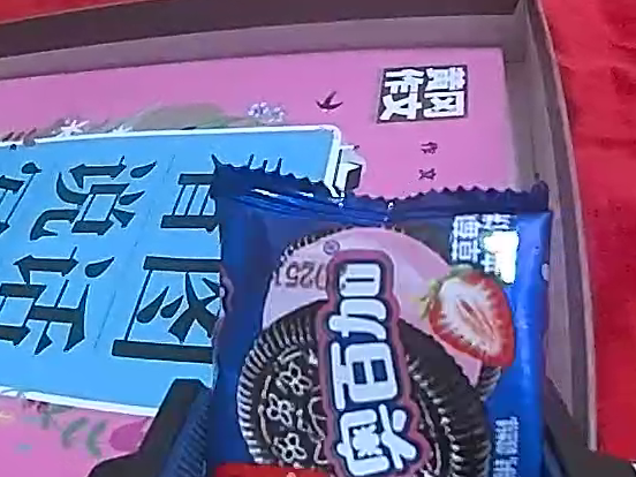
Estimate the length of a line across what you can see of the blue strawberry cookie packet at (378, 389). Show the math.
True span ≈ 5.0 cm
Edges: (214, 384), (540, 394)
Span in the image = √((540 − 214)² + (394 − 384)²) = 326 px
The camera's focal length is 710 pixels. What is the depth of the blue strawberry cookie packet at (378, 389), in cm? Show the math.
Depth = focal length × true span ÷ span in the image = 710 × 5.0 ÷ 326 = 10.9 cm
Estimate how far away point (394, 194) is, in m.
0.218
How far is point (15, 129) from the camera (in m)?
0.276
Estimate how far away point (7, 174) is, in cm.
25.4
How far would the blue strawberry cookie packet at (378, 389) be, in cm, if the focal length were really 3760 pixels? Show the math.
Depth = focal length × true span ÷ span in the image = 3760 × 5.0 ÷ 326 = 57.7 cm
